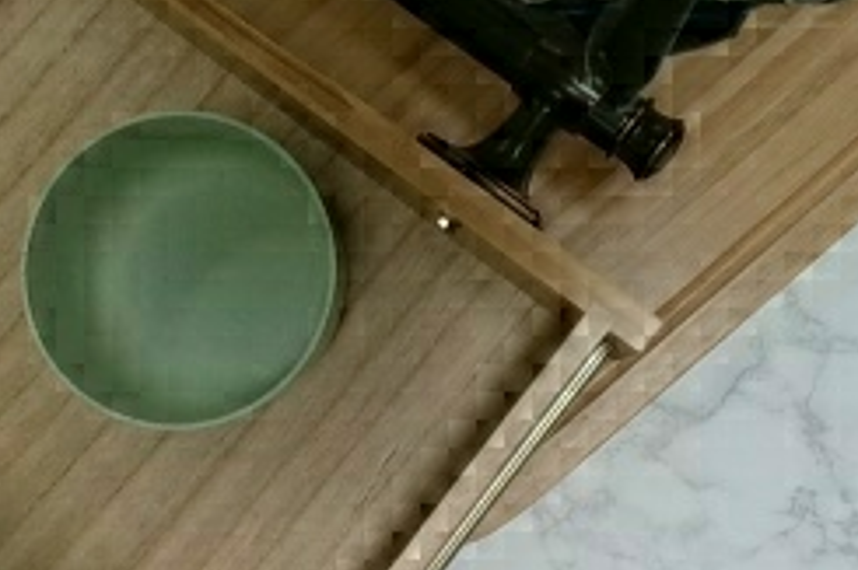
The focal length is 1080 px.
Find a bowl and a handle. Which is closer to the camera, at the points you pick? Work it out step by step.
Bowl: pixel (176, 271), depth ≈ 41.9 cm
Handle: pixel (460, 8), depth ≈ 36.7 cm
Comparison: 36.7 < 41.9
Closer: handle
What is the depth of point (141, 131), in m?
0.387
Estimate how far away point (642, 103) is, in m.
0.358
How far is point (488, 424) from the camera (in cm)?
41.0
